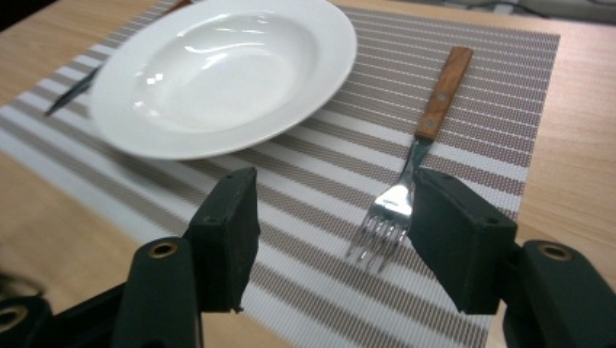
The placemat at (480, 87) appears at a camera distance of 231 millimeters.
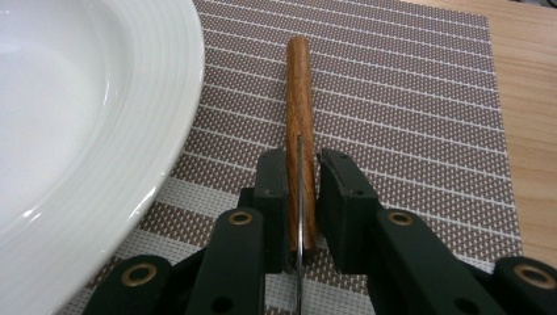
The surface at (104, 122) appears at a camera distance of 111 millimeters.
